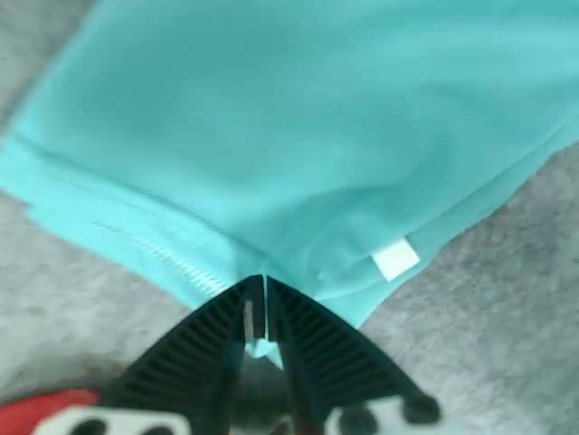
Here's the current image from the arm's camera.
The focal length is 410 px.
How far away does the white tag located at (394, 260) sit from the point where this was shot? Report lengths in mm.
148 mm
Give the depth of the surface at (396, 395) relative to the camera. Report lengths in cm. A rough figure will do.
8 cm
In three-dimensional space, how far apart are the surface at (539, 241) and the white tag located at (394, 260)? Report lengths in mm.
72 mm
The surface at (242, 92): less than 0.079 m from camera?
nope
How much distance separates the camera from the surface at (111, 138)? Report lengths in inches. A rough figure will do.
6 in
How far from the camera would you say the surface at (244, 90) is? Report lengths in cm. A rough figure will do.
14 cm
